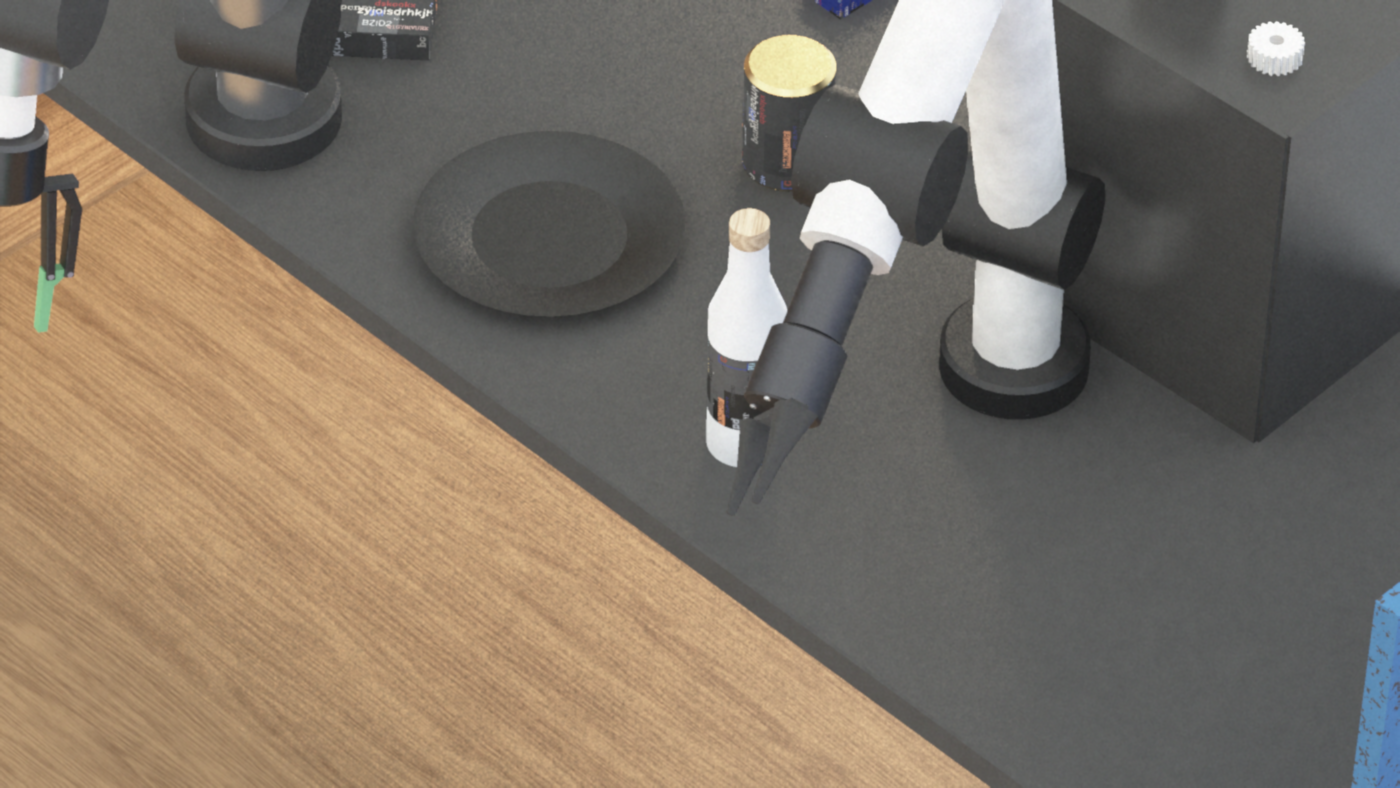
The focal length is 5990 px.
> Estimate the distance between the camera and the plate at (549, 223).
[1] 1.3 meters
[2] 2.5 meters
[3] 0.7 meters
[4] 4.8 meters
[4]
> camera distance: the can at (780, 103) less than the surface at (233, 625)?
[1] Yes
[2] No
[1]
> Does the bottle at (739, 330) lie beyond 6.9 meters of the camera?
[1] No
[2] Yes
[1]
